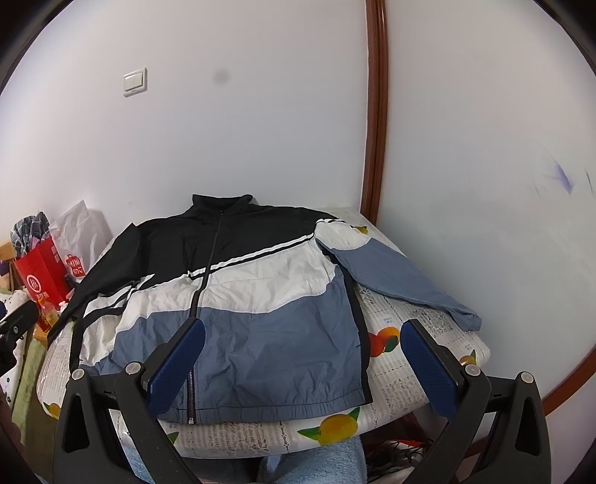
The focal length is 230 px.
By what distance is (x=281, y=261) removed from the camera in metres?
0.530

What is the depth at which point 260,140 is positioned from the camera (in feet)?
2.151

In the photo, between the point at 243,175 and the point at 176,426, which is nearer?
the point at 176,426

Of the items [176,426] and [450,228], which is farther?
[450,228]

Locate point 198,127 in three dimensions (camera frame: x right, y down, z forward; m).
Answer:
(-0.313, -0.391, 0.582)

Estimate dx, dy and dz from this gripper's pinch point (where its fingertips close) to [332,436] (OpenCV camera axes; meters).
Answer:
(0.041, 0.199, 0.097)

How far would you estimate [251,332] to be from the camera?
0.350m

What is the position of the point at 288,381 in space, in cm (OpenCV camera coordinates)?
(-1.6, 16.9, 27.4)

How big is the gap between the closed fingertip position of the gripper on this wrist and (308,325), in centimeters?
24.2

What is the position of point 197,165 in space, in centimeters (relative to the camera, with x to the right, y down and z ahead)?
(-33.1, -28.7, 64.7)

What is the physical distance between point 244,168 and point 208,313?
508mm

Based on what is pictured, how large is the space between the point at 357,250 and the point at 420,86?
0.496 meters

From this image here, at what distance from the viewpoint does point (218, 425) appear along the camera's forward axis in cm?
22.0

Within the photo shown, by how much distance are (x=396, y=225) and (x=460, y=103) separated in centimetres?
45.5

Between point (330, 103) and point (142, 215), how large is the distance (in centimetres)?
75.3

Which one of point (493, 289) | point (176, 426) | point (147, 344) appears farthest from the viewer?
point (493, 289)

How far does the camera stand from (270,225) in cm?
67.6

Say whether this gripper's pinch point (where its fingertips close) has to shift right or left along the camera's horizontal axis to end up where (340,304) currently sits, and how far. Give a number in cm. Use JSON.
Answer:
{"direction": "right", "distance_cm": 6.9}

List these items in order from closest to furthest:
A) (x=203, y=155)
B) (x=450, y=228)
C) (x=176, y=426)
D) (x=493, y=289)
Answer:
1. (x=176, y=426)
2. (x=493, y=289)
3. (x=450, y=228)
4. (x=203, y=155)

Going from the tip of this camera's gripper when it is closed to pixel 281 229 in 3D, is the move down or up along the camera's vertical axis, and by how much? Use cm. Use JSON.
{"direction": "up", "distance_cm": 10.7}

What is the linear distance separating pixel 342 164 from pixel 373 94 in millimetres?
278

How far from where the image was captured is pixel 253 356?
29.8 cm

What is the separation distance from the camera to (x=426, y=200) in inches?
21.92

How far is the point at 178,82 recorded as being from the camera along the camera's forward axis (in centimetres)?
47.7

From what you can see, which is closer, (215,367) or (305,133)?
(215,367)

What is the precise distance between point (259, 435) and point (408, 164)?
728 mm

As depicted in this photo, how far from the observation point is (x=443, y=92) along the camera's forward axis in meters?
0.372
